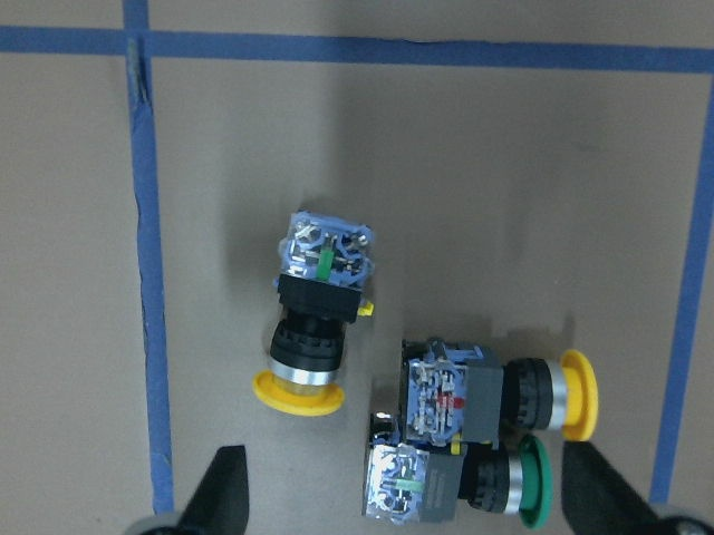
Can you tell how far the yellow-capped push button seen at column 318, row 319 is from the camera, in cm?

Its depth is about 20.4 cm.

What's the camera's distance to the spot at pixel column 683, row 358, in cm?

Looks like 24.3 cm.

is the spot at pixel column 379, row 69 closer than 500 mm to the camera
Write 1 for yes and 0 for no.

1

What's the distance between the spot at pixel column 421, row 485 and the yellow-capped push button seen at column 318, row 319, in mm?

Estimated: 85 mm.

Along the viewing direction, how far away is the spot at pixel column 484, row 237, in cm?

Roughly 22.8 cm.

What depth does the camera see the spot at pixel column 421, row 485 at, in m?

Approximately 0.219 m.

